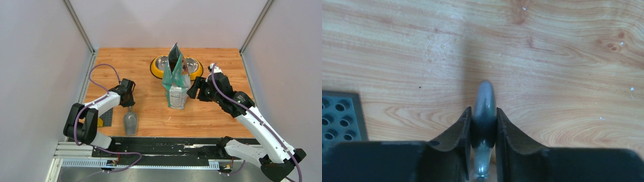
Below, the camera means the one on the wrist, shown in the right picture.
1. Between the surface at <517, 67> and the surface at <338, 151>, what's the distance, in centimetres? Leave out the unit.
13
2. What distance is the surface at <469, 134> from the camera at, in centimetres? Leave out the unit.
11
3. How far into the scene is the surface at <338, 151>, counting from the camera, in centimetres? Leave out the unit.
3
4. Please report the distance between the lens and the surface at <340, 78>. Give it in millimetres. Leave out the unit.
142
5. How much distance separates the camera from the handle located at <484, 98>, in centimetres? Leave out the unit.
12
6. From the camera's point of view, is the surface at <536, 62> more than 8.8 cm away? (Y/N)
Y
